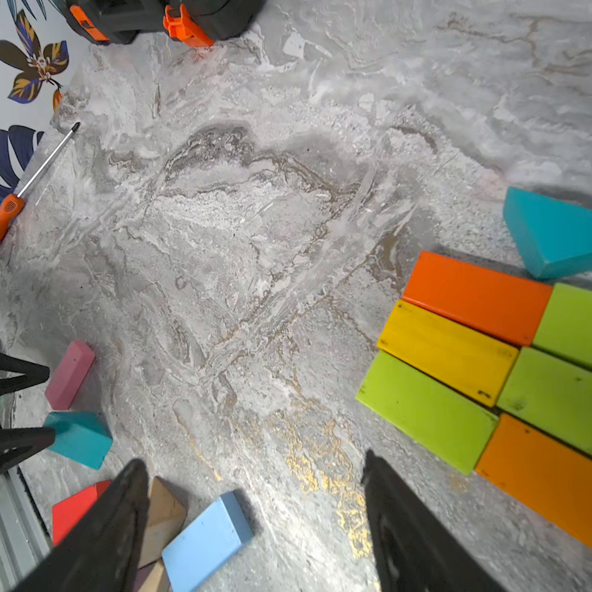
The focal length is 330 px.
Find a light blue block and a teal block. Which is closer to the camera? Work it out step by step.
Light blue block: pixel (211, 539), depth ≈ 20.8 cm
Teal block: pixel (83, 440), depth ≈ 28.5 cm
Depths: 20.8 < 28.5
Closer to the camera: light blue block
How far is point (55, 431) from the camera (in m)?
0.276
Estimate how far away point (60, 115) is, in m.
0.544
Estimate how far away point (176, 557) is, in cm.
21.8
